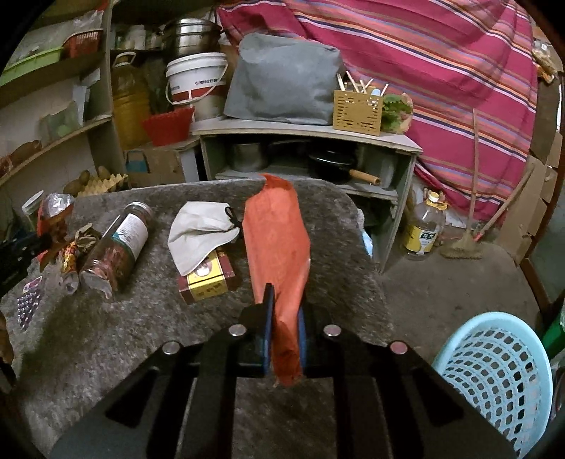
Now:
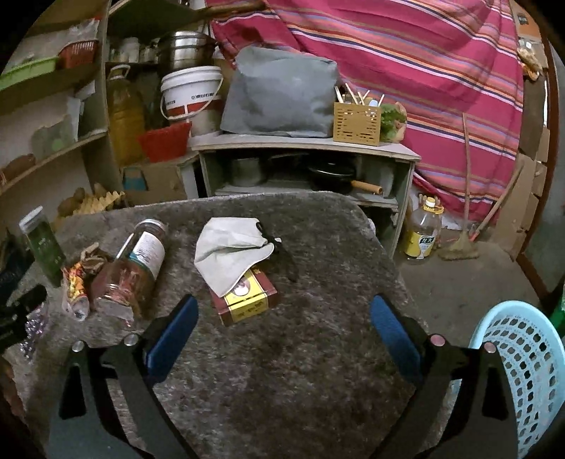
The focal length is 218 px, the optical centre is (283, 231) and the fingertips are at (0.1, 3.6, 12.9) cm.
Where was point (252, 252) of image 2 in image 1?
[217, 236]
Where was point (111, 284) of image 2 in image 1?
[95, 260]
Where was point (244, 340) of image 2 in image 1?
[199, 318]
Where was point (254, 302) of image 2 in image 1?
[213, 282]
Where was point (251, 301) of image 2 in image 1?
[210, 281]
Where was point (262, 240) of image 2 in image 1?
[229, 225]
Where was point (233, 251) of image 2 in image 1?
[201, 234]
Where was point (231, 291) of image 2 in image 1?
[194, 271]
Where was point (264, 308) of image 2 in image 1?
[223, 290]
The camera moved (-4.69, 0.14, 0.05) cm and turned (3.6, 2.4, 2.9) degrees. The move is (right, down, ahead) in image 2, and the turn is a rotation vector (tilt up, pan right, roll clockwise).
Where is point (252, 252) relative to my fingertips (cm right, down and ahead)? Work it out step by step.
In image 1: (217, 236)
Lens distortion: small
With the camera's turn undone = (217, 236) rotated by (-3.6, -2.4, -2.9) degrees = (207, 254)
Disparity in x = 207 - 252 = -45 px
Pixels from centre = 207 - 283 = -76 px
Depth = (focal length * move right - pixels from centre * move ahead) / disparity = (218 * (-4.69) - (-76) * 0.05) / (-45) = (-1022.42 - (-3.8)) / (-45) = -1018.62 / (-45) = 22.6 cm
Right of the camera = (x - centre x) * depth / focal length = (252 - 283) * 22.6 / 218 = -3.2 cm
Down from the camera = (y - centre y) * depth / focal length = (252 - 231) * 22.6 / 218 = 2.2 cm
Offset = (right, down, depth) - fingertips = (-3.2, 2.2, 22.6) - (0.1, 3.6, 12.9) = (-3.3, -1.4, 9.7) cm
Would the fingertips close on that exact spot? no
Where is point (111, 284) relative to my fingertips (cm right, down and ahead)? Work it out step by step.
In image 1: (95, 260)
Lens distortion: too large to triangulate
Estimated depth ~ 16.6 cm
Right of the camera ~ -17.5 cm
Down from the camera ~ 5.4 cm
Offset = (right, down, depth) - fingertips = (-17.5, 5.4, 16.6) - (0.1, 3.6, 12.9) = (-17.6, 1.8, 3.7) cm
Would the fingertips close on that exact spot? no
